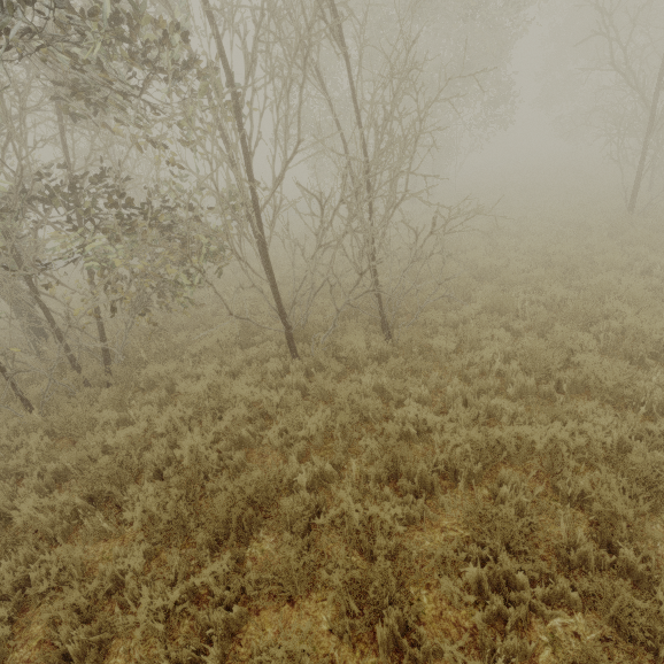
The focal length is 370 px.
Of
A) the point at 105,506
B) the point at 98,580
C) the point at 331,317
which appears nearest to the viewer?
the point at 98,580

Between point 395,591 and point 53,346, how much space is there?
9.90 meters

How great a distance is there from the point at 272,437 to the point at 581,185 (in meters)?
20.4

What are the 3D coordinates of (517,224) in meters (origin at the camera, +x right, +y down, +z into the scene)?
(7.00, -4.06, 13.85)

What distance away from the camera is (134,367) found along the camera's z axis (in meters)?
7.98

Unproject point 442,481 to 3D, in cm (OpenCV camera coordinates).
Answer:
(135, 183, 450)

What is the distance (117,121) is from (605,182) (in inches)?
862

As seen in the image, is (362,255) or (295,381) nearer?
(362,255)

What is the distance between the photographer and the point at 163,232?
7.54 metres

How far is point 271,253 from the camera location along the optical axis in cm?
1591

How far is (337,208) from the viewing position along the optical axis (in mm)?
6039

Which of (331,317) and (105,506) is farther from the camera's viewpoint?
(331,317)

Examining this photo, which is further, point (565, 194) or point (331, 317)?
point (565, 194)

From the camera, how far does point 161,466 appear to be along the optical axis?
520cm

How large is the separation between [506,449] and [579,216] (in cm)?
1133

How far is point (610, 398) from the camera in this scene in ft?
16.0

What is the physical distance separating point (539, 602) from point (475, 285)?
6.85m

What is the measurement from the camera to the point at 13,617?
11.3 feet

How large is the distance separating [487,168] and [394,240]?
2491 cm

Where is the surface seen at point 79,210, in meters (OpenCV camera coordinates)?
(-4.72, -2.27, 6.87)

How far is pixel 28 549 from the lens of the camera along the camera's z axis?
13.8 ft

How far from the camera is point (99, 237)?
21.0ft

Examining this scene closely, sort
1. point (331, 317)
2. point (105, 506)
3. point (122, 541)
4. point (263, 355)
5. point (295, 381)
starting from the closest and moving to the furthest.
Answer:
1. point (122, 541)
2. point (105, 506)
3. point (295, 381)
4. point (263, 355)
5. point (331, 317)
